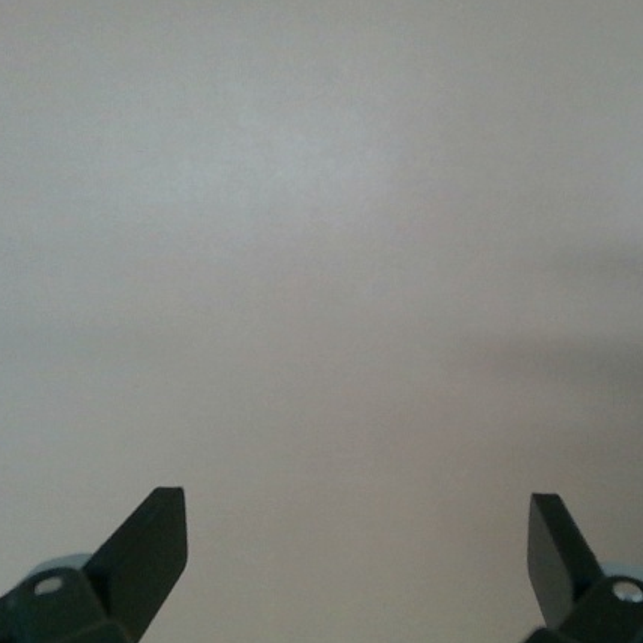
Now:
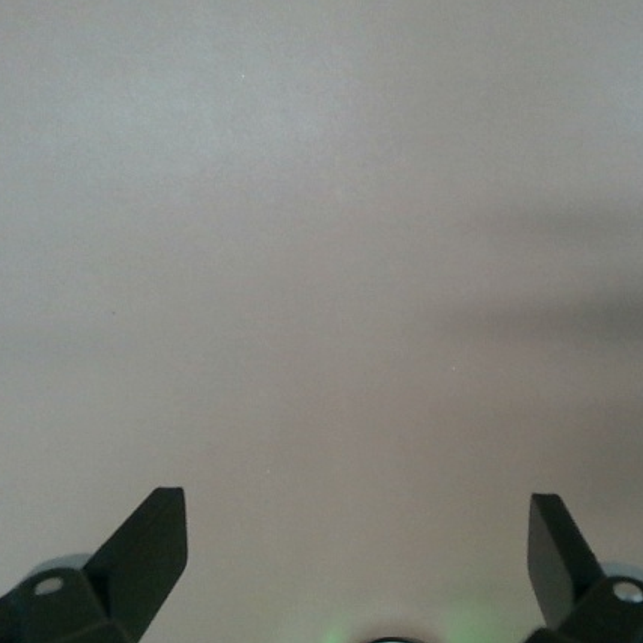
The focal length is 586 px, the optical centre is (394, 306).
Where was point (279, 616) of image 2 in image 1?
out of view
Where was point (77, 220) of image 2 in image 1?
[108, 298]
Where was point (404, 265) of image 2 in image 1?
[418, 370]
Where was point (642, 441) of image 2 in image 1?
out of view
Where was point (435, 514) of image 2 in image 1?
[431, 625]
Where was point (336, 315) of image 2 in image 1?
[346, 412]
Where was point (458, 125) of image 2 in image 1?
[481, 238]
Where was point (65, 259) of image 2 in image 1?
[92, 333]
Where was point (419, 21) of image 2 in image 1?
[450, 137]
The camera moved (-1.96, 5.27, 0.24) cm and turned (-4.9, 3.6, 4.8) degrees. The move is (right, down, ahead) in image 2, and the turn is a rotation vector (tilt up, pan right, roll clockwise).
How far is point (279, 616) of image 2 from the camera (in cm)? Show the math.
Match in image 1: out of view, so can't triangulate
Estimated depth ≈ 67.2 cm
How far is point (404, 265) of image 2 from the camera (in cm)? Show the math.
Match in image 1: (418, 370)
Lens distortion: small
With the camera's turn undone = (418, 370) rotated by (4.9, -3.6, -4.8) degrees = (384, 319)
Shift in y = 319 - 265 = 54 px
Pixels from centre = 319 - 306 = 13 px
Depth = (focal length · move down - pixels from centre · move ahead) / shift = (586 · 5.27 - 13 · 0.24) / 54 = (3088.22 - 3.12) / 54 = 3085.1 / 54 = 57.1 cm
